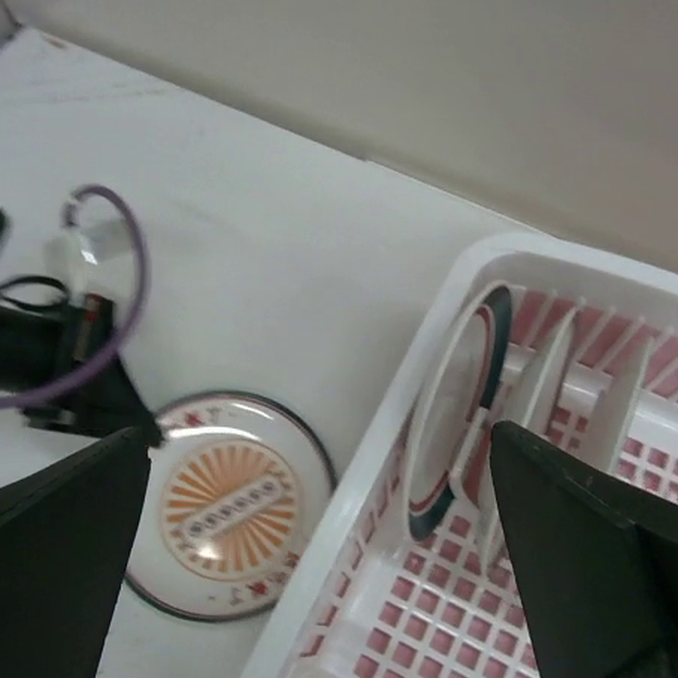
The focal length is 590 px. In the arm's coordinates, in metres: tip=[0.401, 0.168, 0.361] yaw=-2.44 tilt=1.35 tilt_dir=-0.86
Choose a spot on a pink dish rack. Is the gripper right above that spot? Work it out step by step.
Pink dish rack: pixel (387, 624)
Going straight down, the gripper lands at: (337, 558)
Gap right in the image ≈ 0.033 m
Gap up in the image ≈ -0.026 m
Image right, in the arm's axes = (cos(yaw), sin(yaw)) = (cos(-2.44), sin(-2.44)) = (-0.764, -0.645)
Image up, in the arm's axes = (-sin(yaw), cos(yaw)) = (0.645, -0.764)
Move = gap right × image right + gap up × image up = 0.033 × (-0.764, -0.645) + (-0.026) × (0.645, -0.764) = (-0.042, -0.001) m
Goal = tip + move = (0.401, 0.168) + (-0.042, -0.001) = (0.359, 0.167) m
Length of the move = √((-0.042)² + (-0.001)²) = 0.042 m
Lined up (within 0.02 m)? 0.042 ≥ 0.02, so no
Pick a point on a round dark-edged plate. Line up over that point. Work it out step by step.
Round dark-edged plate: pixel (241, 487)
Going straight down, the gripper lands at: (337, 558)
Gap right in the image ≈ -0.080 m
Gap up in the image ≈ 0.077 m
Image right, in the arm's axes = (cos(yaw), sin(yaw)) = (cos(-2.44), sin(-2.44)) = (-0.764, -0.645)
Image up, in the arm's axes = (-sin(yaw), cos(yaw)) = (0.645, -0.764)
Move = gap right × image right + gap up × image up = -0.080 × (-0.764, -0.645) + 0.077 × (0.645, -0.764) = (0.111, -0.007) m
Goal = tip + move = (0.401, 0.168) + (0.111, -0.007) = (0.512, 0.161) m
Length of the move = √(0.111² + (-0.007)²) = 0.111 m
Lined up already (within 0.02 m)? 0.111 ≥ 0.02, so no
